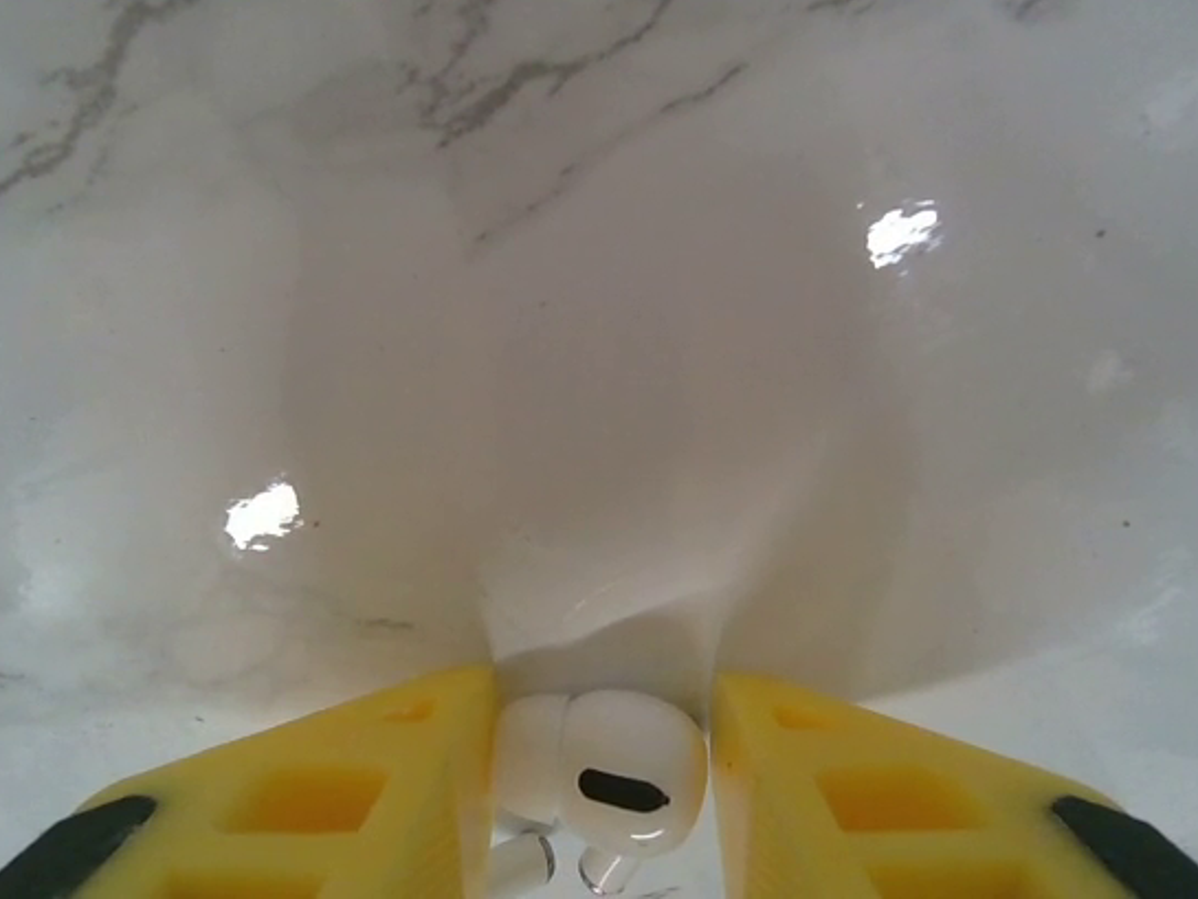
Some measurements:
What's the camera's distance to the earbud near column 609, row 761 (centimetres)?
8.7cm

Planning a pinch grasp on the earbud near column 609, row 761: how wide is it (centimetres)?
2.2cm

